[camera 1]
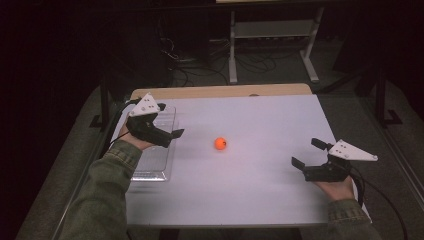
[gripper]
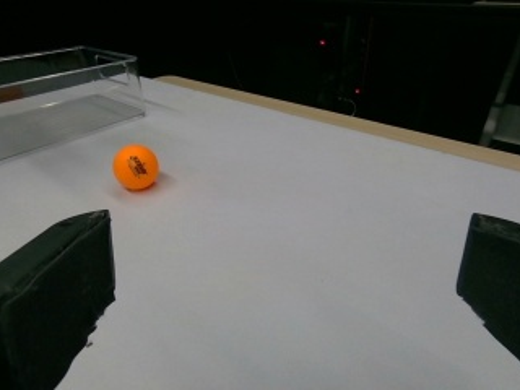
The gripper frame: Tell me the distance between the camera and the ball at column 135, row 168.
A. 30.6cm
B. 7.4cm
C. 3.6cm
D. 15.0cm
A

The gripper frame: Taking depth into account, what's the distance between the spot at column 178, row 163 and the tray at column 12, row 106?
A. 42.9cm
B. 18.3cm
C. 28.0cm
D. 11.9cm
B

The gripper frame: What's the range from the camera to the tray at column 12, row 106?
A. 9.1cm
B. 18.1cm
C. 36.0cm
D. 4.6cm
C

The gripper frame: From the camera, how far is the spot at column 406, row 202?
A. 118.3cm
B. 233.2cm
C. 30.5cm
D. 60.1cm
C

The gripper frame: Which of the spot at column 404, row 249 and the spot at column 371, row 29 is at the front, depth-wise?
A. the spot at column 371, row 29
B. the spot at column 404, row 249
B

